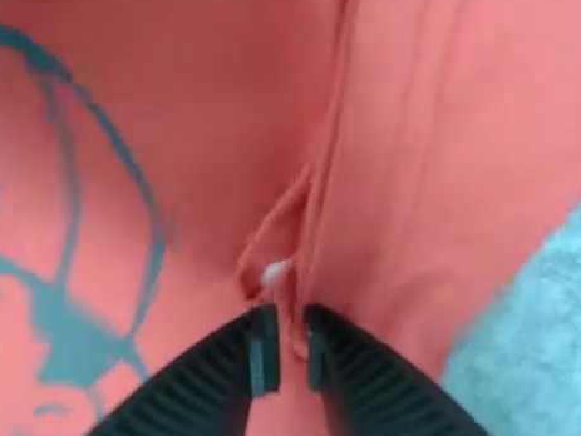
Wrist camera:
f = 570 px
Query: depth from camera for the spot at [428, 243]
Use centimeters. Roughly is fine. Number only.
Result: 13
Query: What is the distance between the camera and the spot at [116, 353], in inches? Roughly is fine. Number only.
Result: 6
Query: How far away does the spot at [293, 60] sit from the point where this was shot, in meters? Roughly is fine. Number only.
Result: 0.13
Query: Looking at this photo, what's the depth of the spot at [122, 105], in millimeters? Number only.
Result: 127
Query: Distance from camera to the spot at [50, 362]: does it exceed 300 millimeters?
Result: No
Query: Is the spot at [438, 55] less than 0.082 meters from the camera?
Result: No
